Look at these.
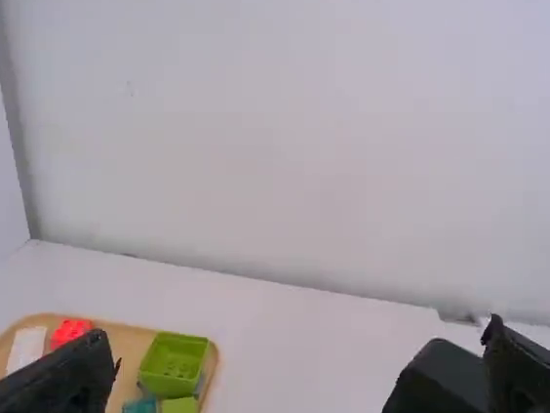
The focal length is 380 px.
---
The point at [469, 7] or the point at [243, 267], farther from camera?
The point at [243, 267].
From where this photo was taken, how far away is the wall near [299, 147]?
58.5 centimeters.
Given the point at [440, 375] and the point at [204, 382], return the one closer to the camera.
The point at [440, 375].
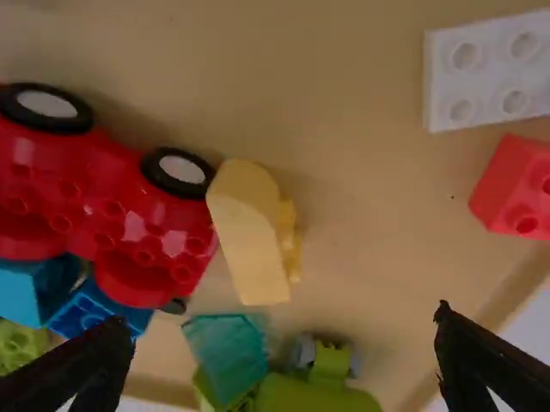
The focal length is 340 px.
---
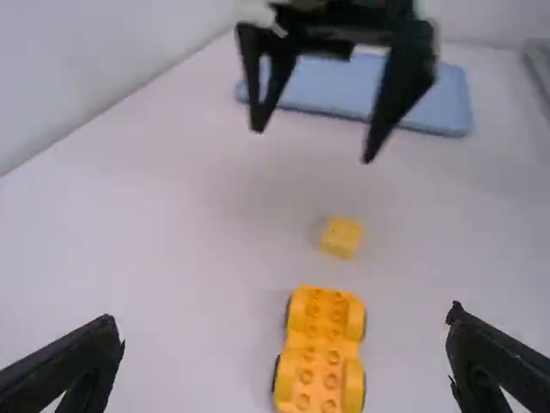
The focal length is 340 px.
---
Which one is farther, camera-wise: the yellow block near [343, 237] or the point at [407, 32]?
The yellow block near [343, 237].
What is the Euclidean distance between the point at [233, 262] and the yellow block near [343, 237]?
10.6 centimeters.
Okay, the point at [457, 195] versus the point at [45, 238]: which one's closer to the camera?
The point at [45, 238].
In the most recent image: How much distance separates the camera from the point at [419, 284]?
30.2 centimeters.
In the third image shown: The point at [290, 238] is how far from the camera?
34.0 centimeters.
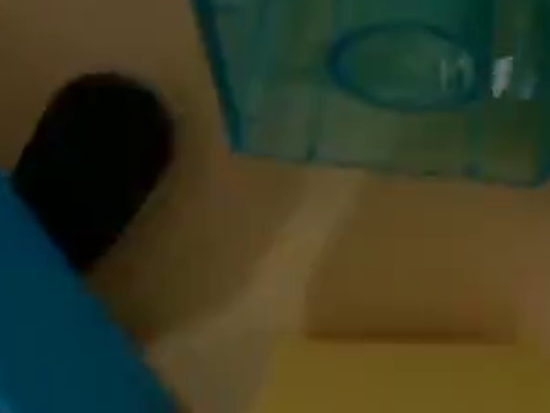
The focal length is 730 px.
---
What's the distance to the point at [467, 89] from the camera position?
6.2 centimeters.
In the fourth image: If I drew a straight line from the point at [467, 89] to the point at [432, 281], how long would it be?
2.7 centimeters.
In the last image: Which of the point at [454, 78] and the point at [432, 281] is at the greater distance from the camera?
The point at [432, 281].
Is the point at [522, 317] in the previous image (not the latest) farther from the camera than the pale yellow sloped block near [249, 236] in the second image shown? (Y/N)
Y.
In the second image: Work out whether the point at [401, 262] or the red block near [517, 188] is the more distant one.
The point at [401, 262].
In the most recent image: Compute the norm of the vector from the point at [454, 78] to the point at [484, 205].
2.1 centimeters.
